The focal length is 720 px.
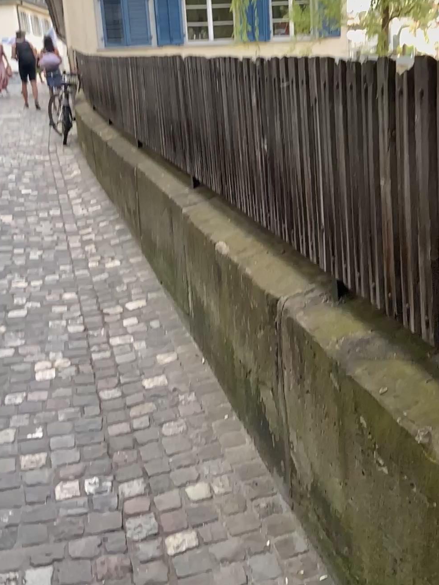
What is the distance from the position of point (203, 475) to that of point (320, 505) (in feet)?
2.00

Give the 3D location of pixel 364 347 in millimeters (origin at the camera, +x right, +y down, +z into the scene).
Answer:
(348, 132, 1718)

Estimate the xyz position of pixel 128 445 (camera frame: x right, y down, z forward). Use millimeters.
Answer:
(-337, 568, 2736)

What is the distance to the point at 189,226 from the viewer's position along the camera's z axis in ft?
10.8

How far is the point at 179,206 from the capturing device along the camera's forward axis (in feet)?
11.7

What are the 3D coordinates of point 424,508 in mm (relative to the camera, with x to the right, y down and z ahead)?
(392, 413, 1377)

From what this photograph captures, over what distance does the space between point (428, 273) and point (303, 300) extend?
65 centimetres

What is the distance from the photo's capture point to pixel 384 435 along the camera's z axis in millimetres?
1514

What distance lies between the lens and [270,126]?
7.42ft

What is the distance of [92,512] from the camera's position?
2376 mm

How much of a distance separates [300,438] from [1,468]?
114 centimetres

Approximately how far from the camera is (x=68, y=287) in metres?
4.40

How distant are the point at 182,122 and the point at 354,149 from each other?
1969 mm

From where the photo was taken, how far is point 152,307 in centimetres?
400

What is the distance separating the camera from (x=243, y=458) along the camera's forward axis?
8.45 ft

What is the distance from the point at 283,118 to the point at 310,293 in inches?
21.0

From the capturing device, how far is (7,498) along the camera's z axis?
2.45m

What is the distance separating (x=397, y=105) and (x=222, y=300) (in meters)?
1.43
